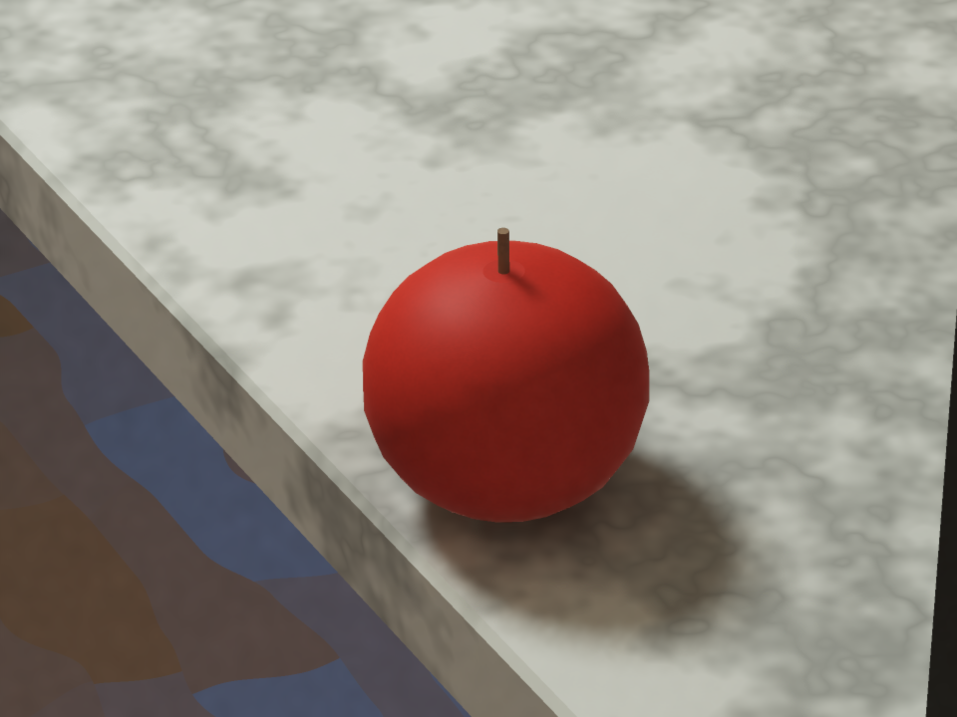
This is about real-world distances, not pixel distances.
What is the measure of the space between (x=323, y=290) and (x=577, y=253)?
6.3cm

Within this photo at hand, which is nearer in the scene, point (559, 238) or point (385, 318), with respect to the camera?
point (385, 318)

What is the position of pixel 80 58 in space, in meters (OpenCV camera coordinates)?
(-0.106, -0.080, 0.908)

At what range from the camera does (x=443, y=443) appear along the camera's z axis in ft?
2.332

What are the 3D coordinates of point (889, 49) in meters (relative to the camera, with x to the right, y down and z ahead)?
(0.109, -0.082, 0.904)

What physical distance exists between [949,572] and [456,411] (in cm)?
12.7

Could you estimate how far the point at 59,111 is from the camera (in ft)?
2.907

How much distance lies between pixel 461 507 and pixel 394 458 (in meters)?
0.018

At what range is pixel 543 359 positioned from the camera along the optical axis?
706mm

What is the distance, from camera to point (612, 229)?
0.835 meters

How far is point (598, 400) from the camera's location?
0.711m

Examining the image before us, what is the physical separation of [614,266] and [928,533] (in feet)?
0.405

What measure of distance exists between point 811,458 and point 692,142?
0.135 m

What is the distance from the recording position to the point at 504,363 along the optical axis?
705 millimetres

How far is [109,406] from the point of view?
2048mm

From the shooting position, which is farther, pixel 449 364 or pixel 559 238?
pixel 559 238

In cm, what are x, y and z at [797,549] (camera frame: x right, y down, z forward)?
(6.8, 4.1, 73.2)

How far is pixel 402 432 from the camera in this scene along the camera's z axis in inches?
28.21

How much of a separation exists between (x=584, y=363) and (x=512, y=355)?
0.016 metres

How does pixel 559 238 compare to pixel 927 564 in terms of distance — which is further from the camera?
pixel 559 238

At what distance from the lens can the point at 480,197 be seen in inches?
33.40
